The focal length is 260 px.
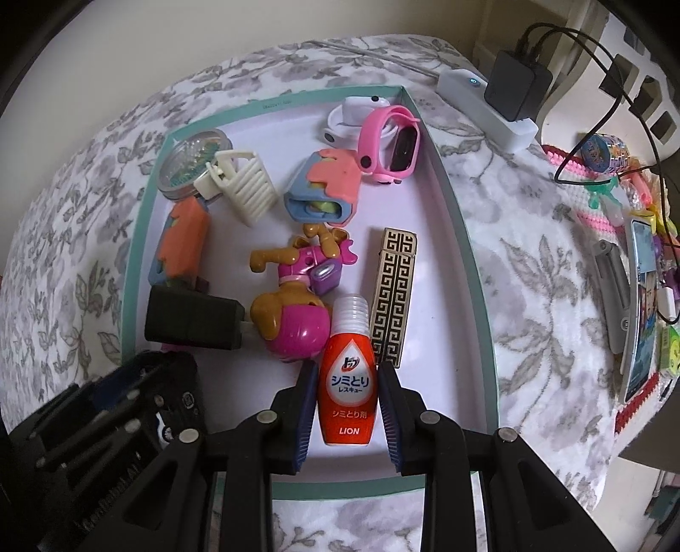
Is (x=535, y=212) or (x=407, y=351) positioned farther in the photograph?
(x=535, y=212)

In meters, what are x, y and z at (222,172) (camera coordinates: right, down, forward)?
(-0.080, -0.083, 0.143)

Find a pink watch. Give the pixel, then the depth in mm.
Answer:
(392, 144), 179 mm

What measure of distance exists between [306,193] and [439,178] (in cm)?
9.3

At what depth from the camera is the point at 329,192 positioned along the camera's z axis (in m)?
0.127

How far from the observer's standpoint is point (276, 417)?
0.077 metres

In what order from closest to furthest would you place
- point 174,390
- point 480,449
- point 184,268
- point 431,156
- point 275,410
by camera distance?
point 480,449 → point 275,410 → point 174,390 → point 184,268 → point 431,156

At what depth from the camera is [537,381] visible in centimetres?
14.2

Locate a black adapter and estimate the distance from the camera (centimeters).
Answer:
(191, 322), 11.6 centimeters

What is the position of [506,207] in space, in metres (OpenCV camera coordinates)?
(0.130, -0.074, 0.172)

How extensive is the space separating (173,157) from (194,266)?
0.369 feet

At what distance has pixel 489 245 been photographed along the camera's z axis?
165 millimetres

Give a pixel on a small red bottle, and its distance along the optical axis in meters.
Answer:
(349,382), 0.110 meters

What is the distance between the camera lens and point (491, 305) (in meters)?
0.156

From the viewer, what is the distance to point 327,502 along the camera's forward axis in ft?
0.430

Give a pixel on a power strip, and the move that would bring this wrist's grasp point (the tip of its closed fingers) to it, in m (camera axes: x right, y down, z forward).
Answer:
(486, 109), offset (0.134, -0.218, 0.044)

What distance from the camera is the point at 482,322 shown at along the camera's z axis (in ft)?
0.422

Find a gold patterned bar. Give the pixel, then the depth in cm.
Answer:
[392, 292], 14.2 cm

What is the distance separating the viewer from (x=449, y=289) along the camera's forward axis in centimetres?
15.7

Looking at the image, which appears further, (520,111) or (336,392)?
(520,111)

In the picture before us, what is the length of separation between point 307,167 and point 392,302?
9.9cm

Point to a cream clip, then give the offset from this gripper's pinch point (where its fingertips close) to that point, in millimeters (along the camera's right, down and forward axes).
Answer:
(244, 182), offset (-61, -106, 7)

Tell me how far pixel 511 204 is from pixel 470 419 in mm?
167
